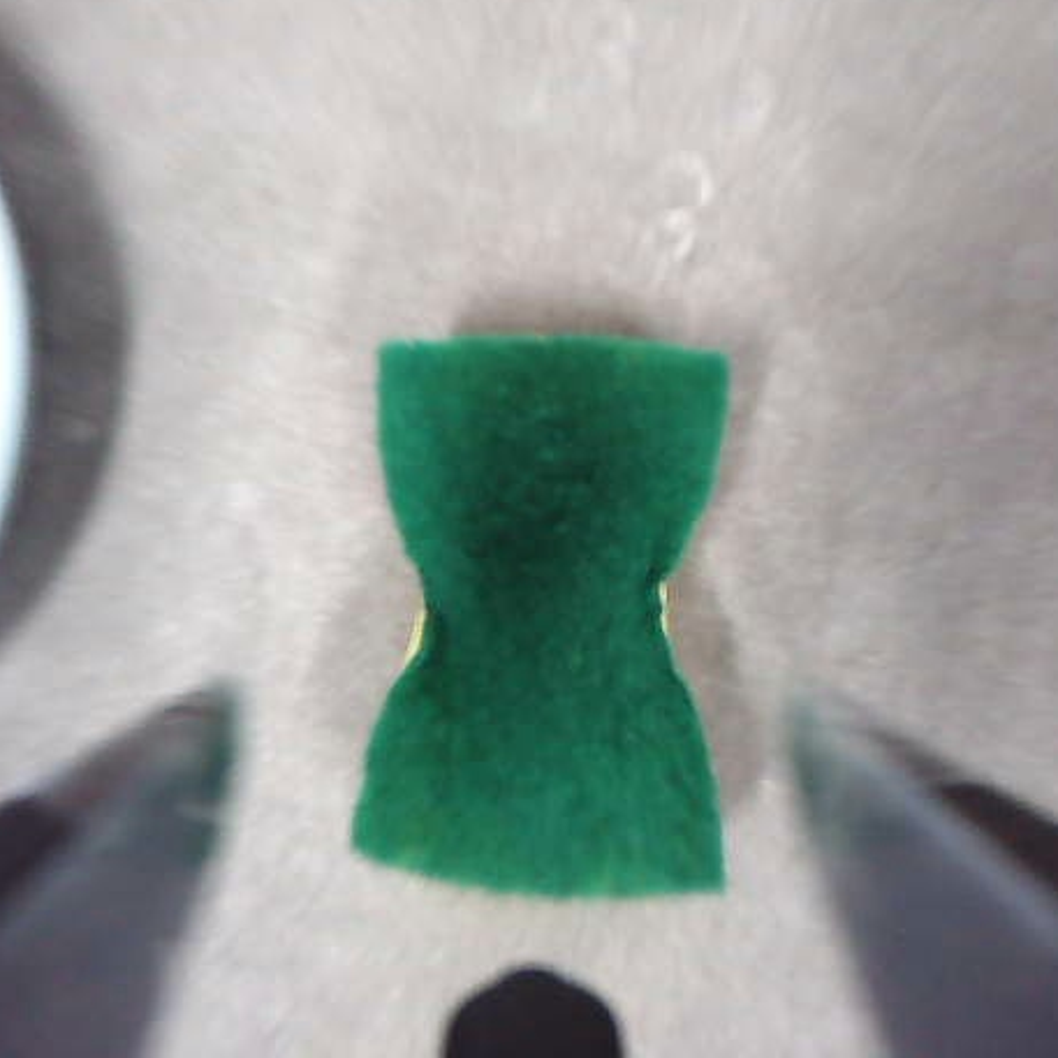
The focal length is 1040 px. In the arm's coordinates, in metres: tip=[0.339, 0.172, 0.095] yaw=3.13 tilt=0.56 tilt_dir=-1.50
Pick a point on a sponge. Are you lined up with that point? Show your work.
Sponge: at (535, 762)
Where the gripper would land: (527, 700)
Error right in the image ≈ 0.002 m
Error up in the image ≈ -0.011 m
Image right, in the arm's axes = (cos(yaw), sin(yaw)) = (cos(3.13), sin(3.13)) = (-1.000, 0.012)
Image up, in the arm's axes = (-sin(yaw), cos(yaw)) = (-0.012, -1.000)
Move = error right · image right + error up · image up = 0.002 · (-1.000, 0.012) + (-0.011) · (-0.012, -1.000) = (-0.002, 0.011) m
Goal = tip + move = (0.339, 0.172) + (-0.002, 0.011) = (0.337, 0.183) m
Distance to move = √((-0.002)² + 0.011²) = 0.011 m
Lined up (within 0.02 m)? 0.011 < 0.02, so yes
